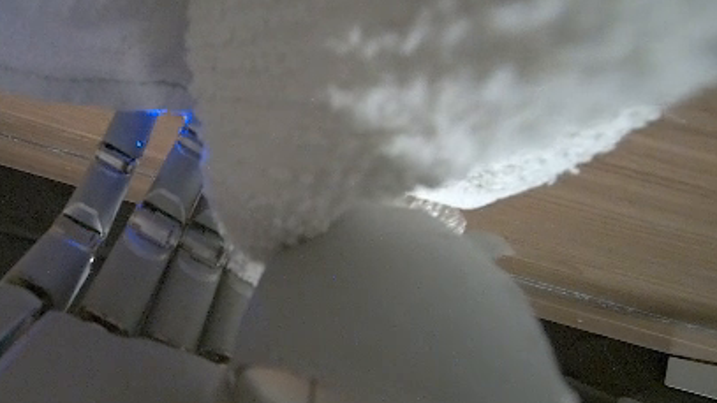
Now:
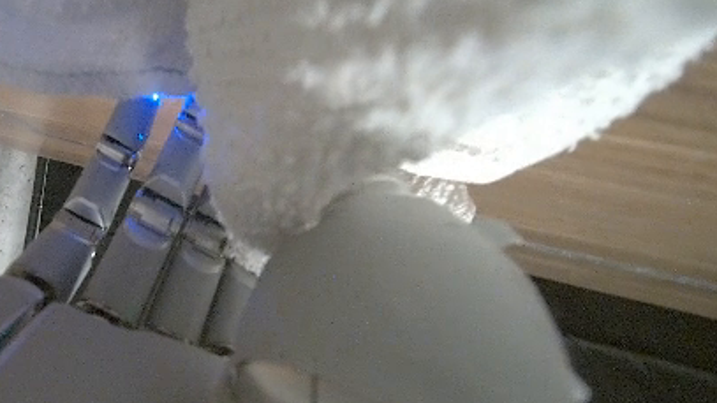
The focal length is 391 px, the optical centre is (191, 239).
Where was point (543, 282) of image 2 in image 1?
hidden
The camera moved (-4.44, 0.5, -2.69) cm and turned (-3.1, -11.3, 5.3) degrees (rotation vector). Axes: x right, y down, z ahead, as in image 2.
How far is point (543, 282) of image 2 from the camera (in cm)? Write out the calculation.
Match in image 1: hidden, so can't triangulate
Depth by eye ~ 59.2 cm
